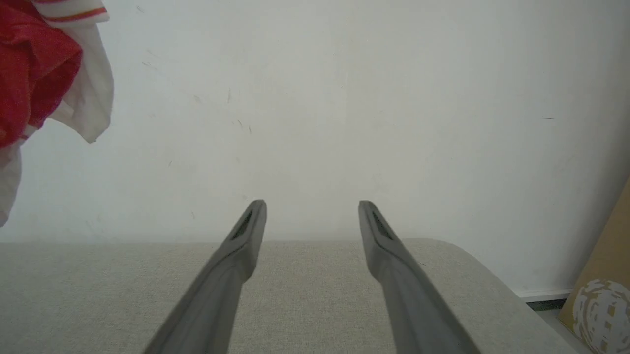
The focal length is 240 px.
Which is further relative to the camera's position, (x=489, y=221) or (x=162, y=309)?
(x=489, y=221)

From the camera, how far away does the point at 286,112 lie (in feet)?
1.583

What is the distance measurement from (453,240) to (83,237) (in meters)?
0.902

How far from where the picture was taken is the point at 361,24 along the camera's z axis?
433mm

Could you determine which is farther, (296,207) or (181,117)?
(296,207)

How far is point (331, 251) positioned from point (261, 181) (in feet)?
0.723

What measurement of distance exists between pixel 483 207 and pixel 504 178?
8.0 cm

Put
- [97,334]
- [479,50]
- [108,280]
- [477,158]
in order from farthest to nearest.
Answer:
[477,158]
[479,50]
[108,280]
[97,334]

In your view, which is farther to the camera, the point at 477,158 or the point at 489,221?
the point at 489,221

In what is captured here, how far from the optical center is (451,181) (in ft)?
1.778

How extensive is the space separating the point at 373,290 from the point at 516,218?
19.35 inches

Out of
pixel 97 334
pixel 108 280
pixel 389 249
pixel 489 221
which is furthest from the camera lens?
pixel 489 221

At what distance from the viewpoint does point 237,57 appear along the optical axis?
447 millimetres

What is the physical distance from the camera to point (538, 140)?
51.3 centimetres

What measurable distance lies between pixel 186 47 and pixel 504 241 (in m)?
0.837

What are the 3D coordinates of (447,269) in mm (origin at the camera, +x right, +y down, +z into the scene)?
(213, 146, 376)

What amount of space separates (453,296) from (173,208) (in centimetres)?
56.1

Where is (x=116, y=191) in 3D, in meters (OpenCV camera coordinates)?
(-0.438, 0.034, 0.533)

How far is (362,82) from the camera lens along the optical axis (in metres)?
0.466

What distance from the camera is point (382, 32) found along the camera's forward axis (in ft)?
1.435

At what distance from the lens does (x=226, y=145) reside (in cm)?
50.3

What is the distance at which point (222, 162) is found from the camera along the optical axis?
1.688 ft

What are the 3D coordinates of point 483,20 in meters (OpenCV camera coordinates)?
(0.317, -0.289, 0.432)
